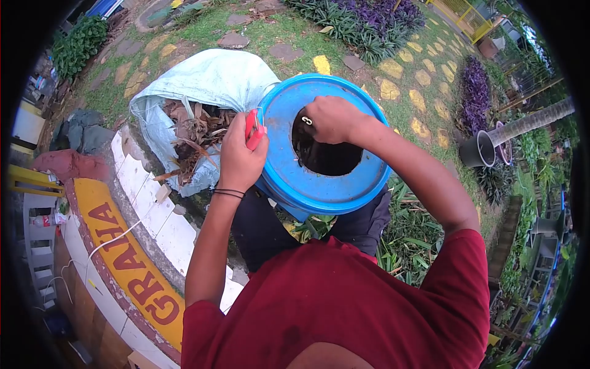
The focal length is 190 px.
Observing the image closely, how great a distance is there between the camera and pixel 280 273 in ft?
1.202

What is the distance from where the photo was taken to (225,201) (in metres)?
0.292

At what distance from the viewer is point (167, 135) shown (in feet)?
1.721

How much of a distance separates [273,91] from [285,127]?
0.083m

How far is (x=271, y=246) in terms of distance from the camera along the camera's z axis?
1.859 ft

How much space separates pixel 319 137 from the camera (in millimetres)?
322

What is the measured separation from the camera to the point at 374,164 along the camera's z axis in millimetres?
382

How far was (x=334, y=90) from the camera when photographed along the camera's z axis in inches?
15.24

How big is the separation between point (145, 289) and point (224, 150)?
95.8cm

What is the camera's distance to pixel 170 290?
2.642ft

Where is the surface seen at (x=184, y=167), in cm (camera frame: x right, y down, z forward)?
(-39.7, -7.6, 57.2)

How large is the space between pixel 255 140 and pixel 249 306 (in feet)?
0.923

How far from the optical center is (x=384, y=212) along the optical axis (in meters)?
0.612

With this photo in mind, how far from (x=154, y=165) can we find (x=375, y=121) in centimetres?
124.2

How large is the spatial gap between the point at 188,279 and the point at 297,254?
261mm

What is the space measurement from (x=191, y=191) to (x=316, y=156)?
46.8 centimetres

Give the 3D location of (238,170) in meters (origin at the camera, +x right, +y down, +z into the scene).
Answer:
(-0.094, -0.031, 0.292)

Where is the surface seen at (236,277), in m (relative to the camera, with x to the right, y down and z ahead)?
(-0.322, 0.466, 0.888)
